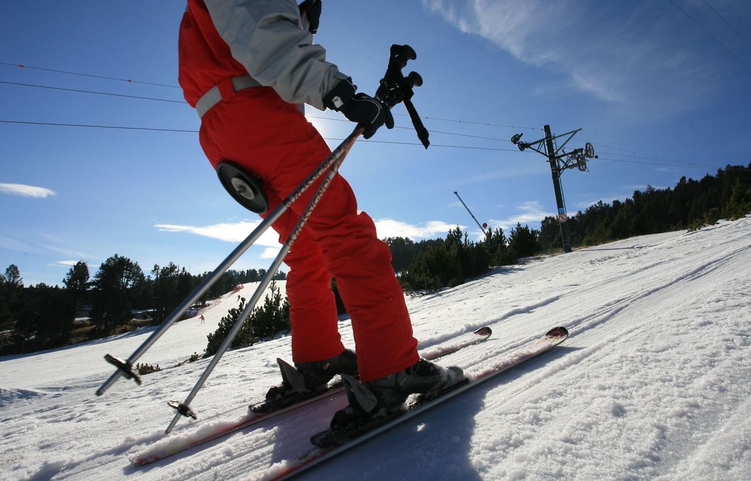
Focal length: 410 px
Estimate how far from the lens the red ski pants is. 112.9 centimeters
depth from camera for the ski at (254, 419) 120.6 centimeters
Estimate the camera's range to the ski pole at (266, 278). 116.9 centimeters
Depth ordering question: the spot at pixel (324, 328) in front of the black ski glove at (359, 108) relative to the camera? nope
What is the depth value of the black ski boot at (394, 392)? 104.2 centimeters
